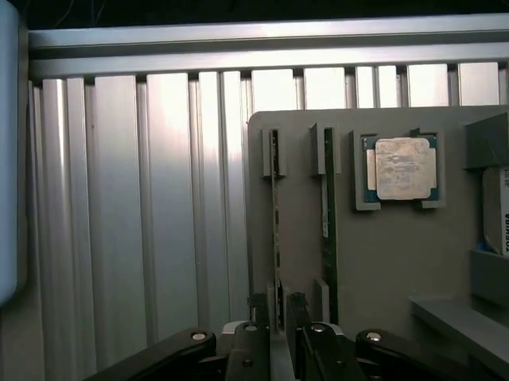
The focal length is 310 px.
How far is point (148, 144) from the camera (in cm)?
23.9
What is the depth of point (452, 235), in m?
0.231
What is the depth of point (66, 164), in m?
0.238
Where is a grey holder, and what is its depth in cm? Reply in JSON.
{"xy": [382, 262], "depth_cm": 23.1}
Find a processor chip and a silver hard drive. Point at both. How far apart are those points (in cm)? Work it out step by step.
Processor chip: pixel (405, 169), depth ≈ 21.7 cm
Silver hard drive: pixel (497, 210), depth ≈ 21.2 cm
Offset across the image ≈ 6.7 cm
Depth offset = 21.7 − 21.2 = 0.5 cm
Distance = √(offset across the image² + depth offset²) = √(6.7² + 0.5²) = 6.7 cm
